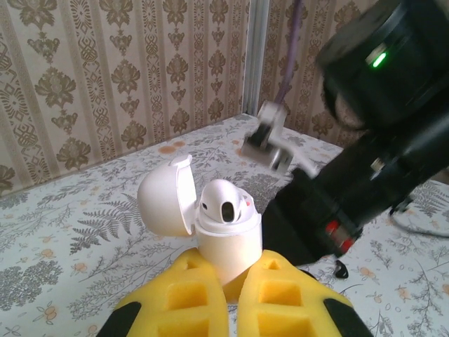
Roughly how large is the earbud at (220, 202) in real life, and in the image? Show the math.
True span ≈ 1.2 cm
Edges: (217, 222), (225, 180)
Span in pixels = √((225 - 217)² + (222 - 180)²) = 43 px
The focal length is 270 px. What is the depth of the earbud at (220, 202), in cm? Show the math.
Depth = focal length × true span / span in pixels = 270 × 1.2 / 43 = 7.5 cm
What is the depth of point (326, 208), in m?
0.185
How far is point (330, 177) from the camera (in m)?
0.212
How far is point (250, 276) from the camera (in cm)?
7.2
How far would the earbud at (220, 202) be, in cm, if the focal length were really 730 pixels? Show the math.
Depth = focal length × true span / span in pixels = 730 × 1.2 / 43 = 20.4 cm
